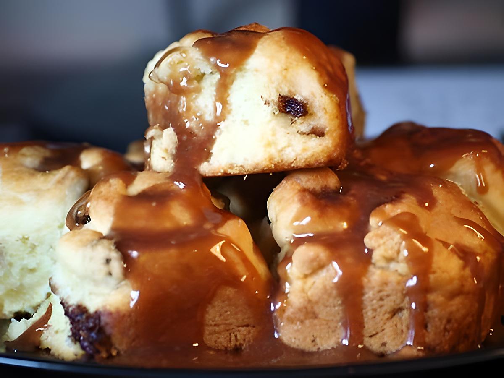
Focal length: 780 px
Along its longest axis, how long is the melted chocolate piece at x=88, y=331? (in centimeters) Looks like 1.9 centimeters.
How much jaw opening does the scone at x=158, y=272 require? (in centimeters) Best guess: 6.1 centimeters.
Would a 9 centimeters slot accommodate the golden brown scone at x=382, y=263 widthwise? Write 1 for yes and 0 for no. 1
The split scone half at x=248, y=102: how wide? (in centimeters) It's about 6.0 centimeters across.
